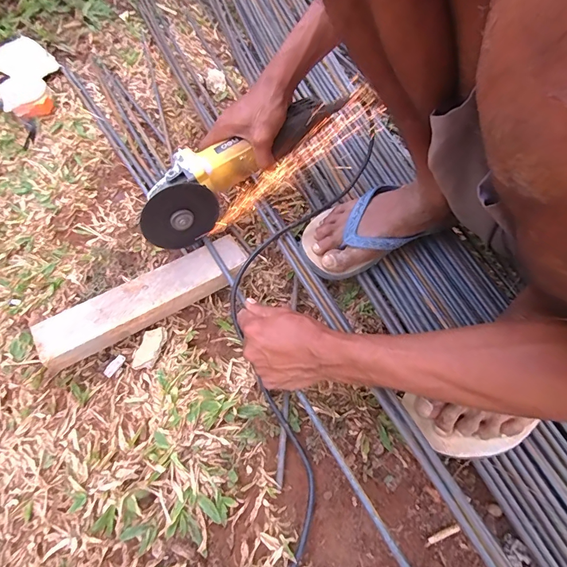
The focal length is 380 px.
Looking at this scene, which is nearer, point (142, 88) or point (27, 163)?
point (27, 163)

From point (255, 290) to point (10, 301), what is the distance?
1.130ft

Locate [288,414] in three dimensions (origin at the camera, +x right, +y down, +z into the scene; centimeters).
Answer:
(0.6, 15.3, 44.5)

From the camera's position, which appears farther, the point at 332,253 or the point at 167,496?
the point at 332,253

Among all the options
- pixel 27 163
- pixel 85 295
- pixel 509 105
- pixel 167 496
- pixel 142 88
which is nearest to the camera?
pixel 509 105

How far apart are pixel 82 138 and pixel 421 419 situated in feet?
2.250

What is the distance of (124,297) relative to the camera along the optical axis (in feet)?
1.596

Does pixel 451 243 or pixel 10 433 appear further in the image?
pixel 451 243

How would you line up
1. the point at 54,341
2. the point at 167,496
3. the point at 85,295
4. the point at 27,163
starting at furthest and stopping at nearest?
the point at 27,163 → the point at 85,295 → the point at 54,341 → the point at 167,496

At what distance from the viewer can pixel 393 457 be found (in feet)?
1.406

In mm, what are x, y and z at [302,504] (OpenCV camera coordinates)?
(20, 238, 408)

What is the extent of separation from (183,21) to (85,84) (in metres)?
0.335

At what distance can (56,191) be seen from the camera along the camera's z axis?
24.11 inches

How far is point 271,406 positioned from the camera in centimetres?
43.9

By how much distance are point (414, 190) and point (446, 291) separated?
0.465ft

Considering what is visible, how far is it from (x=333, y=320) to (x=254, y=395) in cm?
13.3

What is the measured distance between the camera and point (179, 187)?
1.521 feet

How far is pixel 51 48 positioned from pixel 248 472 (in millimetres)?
860

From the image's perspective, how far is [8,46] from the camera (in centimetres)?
72.0

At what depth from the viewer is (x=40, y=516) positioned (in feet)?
1.365

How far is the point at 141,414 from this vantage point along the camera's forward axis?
0.453 meters

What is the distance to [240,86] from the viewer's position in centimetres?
77.5

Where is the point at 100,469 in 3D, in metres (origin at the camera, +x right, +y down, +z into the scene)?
(-0.205, 0.208, 0.423)
